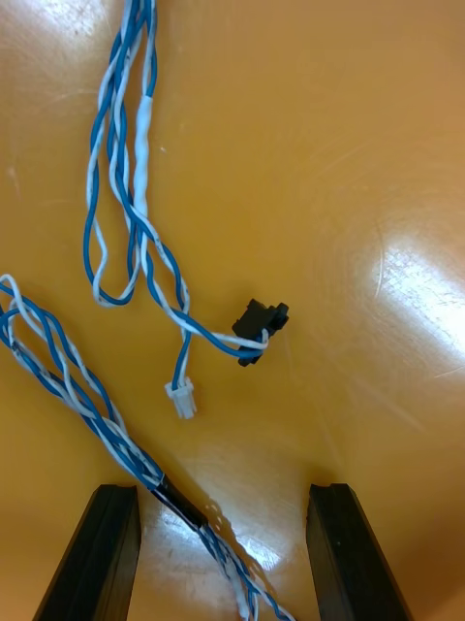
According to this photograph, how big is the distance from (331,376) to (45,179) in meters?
0.080

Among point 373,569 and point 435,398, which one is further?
point 435,398

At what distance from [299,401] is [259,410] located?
0.011 m

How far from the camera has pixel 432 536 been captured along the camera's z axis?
10.9cm

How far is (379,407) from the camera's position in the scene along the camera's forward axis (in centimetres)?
9.8

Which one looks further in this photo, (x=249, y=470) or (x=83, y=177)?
(x=249, y=470)

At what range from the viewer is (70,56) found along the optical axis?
2.93 inches

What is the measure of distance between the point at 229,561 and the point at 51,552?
0.165ft

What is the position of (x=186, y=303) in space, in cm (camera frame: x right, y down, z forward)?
(-0.8, -0.2, 8.6)

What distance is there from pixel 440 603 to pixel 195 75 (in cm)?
15.9

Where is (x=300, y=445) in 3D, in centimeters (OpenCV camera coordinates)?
(2.0, 3.6, 10.0)

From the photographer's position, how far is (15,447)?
0.098 metres

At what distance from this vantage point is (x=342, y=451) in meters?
0.101

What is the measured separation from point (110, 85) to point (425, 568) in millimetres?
151

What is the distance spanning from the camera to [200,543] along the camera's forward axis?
108 millimetres

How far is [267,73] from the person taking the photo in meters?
0.077

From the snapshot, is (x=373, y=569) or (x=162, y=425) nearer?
(x=373, y=569)

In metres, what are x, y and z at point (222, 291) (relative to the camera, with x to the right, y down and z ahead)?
(0.000, -0.004, 0.088)

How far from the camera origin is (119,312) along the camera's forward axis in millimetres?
88

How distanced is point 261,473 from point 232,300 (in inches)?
1.90

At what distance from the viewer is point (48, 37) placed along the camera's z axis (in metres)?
0.073
